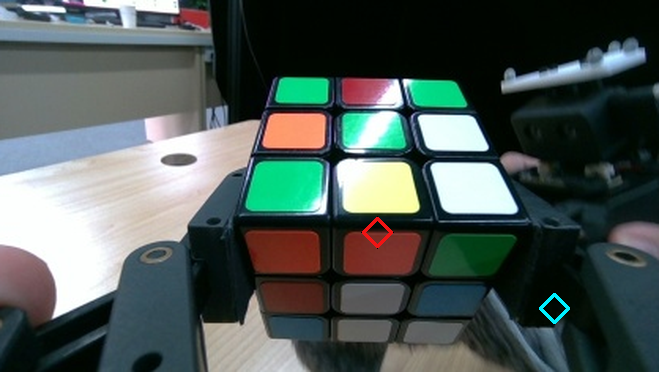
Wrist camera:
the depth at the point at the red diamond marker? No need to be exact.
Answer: 7 cm
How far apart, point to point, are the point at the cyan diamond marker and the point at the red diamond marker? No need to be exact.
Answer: 4 cm
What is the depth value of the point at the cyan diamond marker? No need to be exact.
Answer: 7 cm
